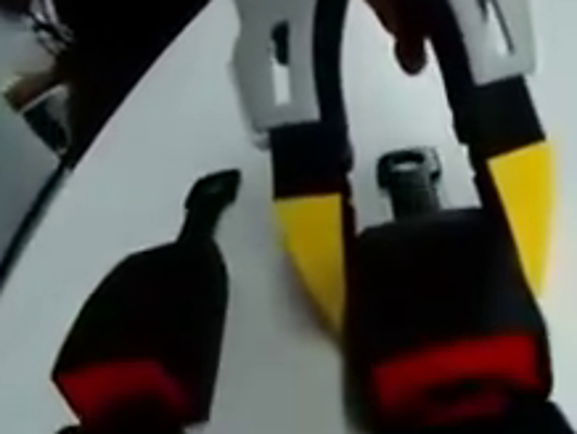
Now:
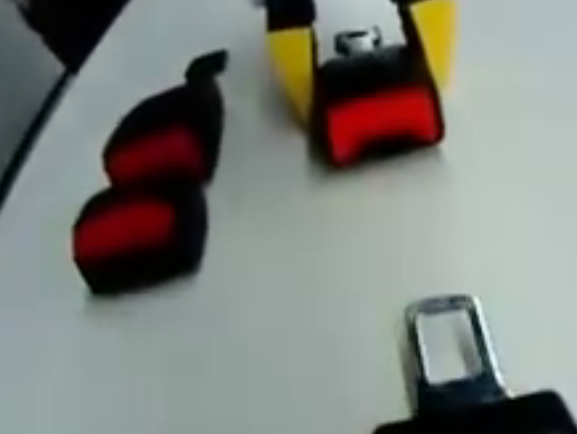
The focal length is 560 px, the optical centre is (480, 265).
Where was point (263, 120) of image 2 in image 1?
[279, 309]
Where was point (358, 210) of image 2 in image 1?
out of view
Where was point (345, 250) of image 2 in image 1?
out of view
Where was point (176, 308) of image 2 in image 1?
out of view
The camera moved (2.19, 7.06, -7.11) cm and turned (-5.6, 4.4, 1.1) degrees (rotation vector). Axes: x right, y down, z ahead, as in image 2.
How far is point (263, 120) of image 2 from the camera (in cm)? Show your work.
Match in image 1: (279, 309)
Lens distortion: too large to triangulate
Depth by eye ≈ 25.3 cm
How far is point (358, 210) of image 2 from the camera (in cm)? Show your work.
Match in image 1: out of view, so can't triangulate
Depth by eye ≈ 20.0 cm
